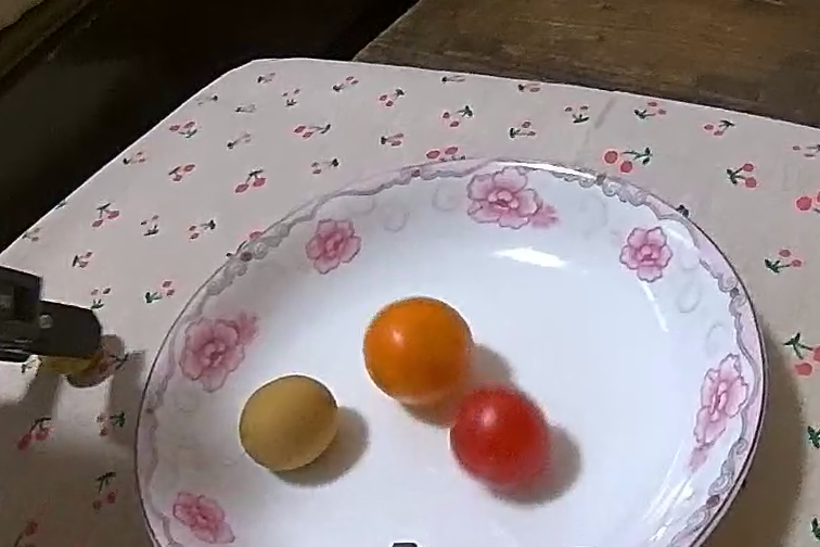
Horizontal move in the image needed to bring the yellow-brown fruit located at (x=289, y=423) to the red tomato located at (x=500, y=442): right.
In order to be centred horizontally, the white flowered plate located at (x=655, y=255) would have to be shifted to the left.
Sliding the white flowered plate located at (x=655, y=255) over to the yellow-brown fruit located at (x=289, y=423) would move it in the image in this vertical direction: down.
